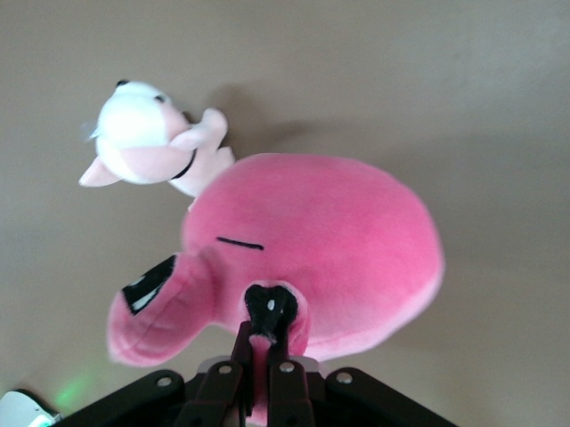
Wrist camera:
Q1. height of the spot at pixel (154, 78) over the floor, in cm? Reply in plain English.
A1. Its height is 0.0 centimetres.

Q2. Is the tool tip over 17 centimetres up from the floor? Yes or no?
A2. yes

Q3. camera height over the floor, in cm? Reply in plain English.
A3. The camera is at 46.5 centimetres.

